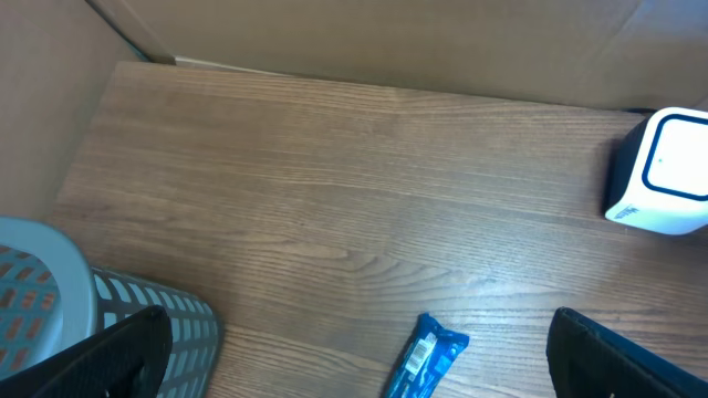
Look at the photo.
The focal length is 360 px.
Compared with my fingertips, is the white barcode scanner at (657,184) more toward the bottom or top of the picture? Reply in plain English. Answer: The white barcode scanner at (657,184) is closer to the top edge than the fingertips.
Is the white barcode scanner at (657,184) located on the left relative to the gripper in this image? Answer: no
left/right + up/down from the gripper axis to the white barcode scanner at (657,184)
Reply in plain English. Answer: The sideways and vertical offset from the gripper's axis to the white barcode scanner at (657,184) is 0.331m to the right and 0.083m down.
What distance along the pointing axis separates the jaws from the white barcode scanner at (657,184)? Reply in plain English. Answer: To be level with the white barcode scanner at (657,184), the gripper must still advance 0.288m.
